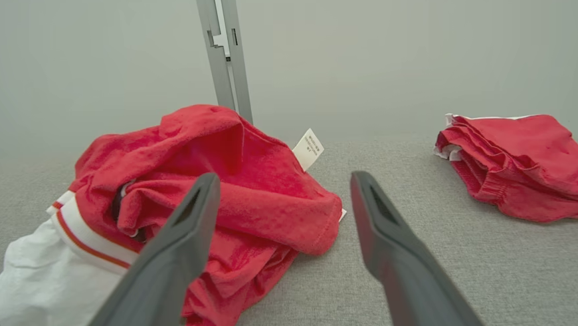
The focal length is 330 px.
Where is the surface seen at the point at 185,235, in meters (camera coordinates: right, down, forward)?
(-0.026, 0.018, 0.081)

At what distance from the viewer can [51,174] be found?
449mm

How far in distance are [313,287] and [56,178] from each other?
1.300 feet

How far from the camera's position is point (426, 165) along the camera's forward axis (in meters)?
0.389

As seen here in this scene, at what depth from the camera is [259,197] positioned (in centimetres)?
22.6

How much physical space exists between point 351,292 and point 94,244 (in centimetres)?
17.5

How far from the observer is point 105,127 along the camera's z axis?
818mm

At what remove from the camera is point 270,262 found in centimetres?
24.4

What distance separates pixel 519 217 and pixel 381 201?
274 mm

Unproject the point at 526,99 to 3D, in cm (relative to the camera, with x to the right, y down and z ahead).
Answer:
(52.6, -14.1, 73.8)

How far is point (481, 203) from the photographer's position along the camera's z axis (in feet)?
1.051

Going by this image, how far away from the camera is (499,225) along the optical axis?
294mm

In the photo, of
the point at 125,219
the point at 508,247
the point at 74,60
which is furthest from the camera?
the point at 74,60

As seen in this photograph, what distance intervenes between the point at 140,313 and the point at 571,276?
0.304 metres

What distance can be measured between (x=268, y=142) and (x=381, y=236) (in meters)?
0.192

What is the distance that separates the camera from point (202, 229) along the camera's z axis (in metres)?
0.087

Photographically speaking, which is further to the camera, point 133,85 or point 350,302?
point 133,85

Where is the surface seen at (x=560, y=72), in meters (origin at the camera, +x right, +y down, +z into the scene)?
(0.579, -0.192, 0.705)

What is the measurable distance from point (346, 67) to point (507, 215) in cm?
49.7

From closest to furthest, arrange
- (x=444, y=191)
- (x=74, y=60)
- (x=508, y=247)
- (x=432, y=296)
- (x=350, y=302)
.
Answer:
(x=432, y=296) < (x=350, y=302) < (x=508, y=247) < (x=444, y=191) < (x=74, y=60)

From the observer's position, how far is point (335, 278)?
25.4cm

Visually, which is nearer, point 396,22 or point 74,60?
point 396,22

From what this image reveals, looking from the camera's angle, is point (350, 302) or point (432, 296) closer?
point (432, 296)
